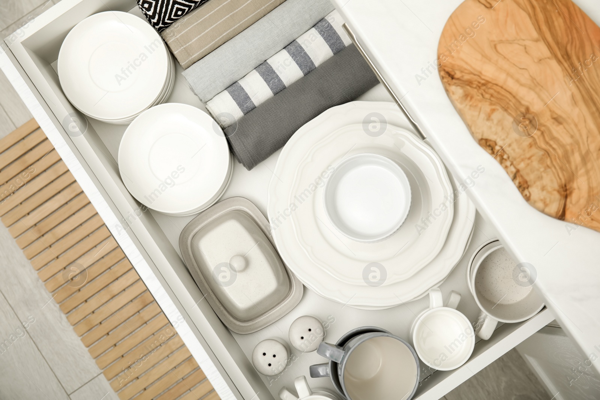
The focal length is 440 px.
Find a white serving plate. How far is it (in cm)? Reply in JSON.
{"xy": [312, 212], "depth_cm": 54.8}
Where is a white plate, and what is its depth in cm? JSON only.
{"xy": [323, 277], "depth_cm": 53.9}
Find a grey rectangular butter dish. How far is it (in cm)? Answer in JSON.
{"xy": [239, 265], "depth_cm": 55.5}
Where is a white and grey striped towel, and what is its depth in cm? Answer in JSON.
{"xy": [279, 71], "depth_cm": 59.2}
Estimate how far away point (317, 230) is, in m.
0.546
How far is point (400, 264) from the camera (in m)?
0.531
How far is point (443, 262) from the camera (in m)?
0.535
